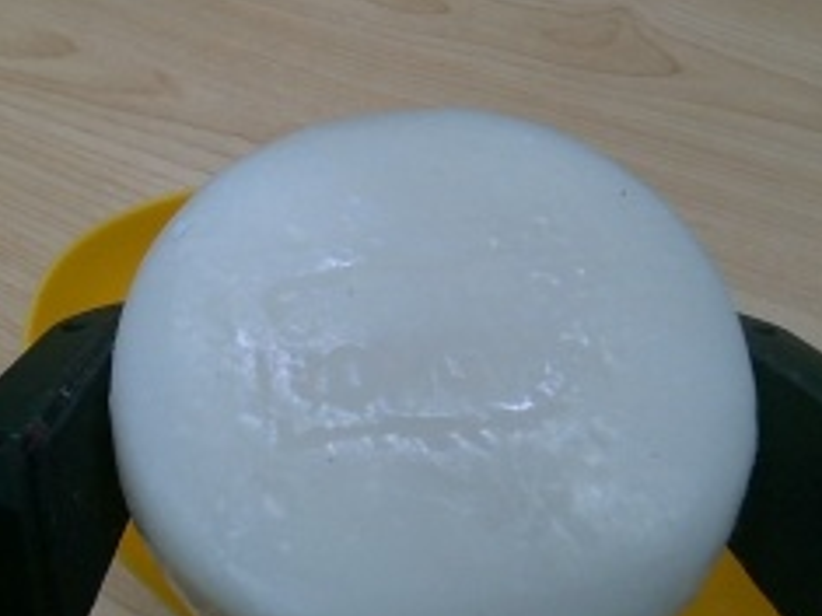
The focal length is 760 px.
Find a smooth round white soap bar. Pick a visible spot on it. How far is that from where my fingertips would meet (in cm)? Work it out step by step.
Where the fingertips would meet: at (404, 383), depth ≈ 11.2 cm
Smooth round white soap bar: at (431, 404), depth ≈ 7.2 cm
Ahead = object depth - fingertip depth = 7.2 - 11.2 = -4.0 cm
Right of the fingertips ≈ -0.1 cm
Down from the fingertips ≈ -0.1 cm
Total distance = √(ahead² + right² + down²) = √((-4.0)² + (-0.1)² + (-0.1)²) = 4.0 cm
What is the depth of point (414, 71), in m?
0.21
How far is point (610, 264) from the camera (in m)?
0.08
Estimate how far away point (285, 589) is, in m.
0.07
